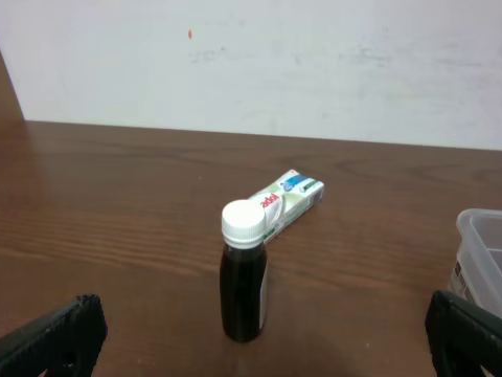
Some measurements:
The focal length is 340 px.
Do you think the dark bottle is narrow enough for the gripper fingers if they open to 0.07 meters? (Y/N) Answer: Y
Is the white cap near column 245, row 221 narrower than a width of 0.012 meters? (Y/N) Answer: N
